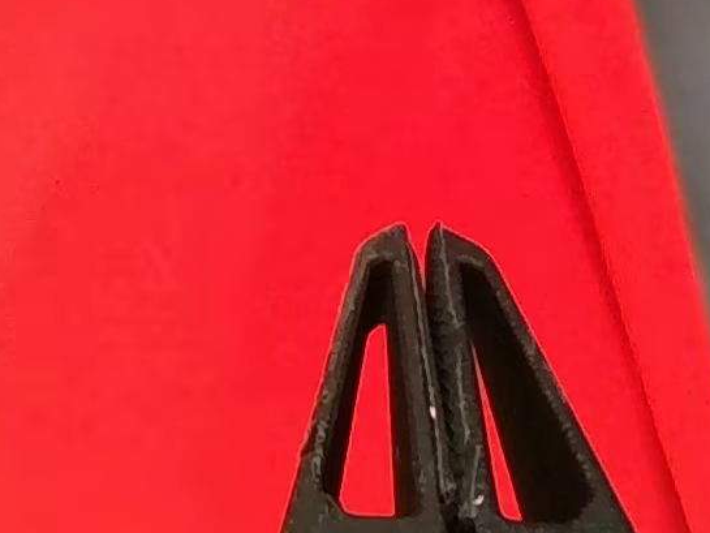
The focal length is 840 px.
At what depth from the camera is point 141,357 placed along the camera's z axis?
0.255 m

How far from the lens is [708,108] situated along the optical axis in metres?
0.184

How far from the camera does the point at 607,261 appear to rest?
0.196 metres

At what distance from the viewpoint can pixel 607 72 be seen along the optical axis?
7.29 inches

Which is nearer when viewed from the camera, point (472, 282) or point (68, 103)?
point (472, 282)

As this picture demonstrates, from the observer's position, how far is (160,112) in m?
0.237

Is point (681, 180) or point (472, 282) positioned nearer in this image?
point (472, 282)

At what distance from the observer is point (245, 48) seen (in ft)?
0.728

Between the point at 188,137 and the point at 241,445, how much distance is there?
0.093m

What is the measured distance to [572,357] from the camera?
209 mm

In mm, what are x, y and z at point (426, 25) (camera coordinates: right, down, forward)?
(17, -59, 202)

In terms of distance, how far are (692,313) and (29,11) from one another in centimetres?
20.2

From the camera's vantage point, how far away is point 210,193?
0.235 m

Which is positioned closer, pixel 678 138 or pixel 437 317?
pixel 437 317

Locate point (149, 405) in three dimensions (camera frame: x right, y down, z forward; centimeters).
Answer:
(-6.4, 4.3, 26.0)

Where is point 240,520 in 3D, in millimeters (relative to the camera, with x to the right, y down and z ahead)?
(-36, 79, 261)

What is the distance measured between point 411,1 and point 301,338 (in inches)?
3.76

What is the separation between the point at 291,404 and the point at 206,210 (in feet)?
0.200

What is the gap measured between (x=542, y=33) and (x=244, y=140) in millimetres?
85

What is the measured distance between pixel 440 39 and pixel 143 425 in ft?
0.488

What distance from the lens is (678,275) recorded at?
189 millimetres
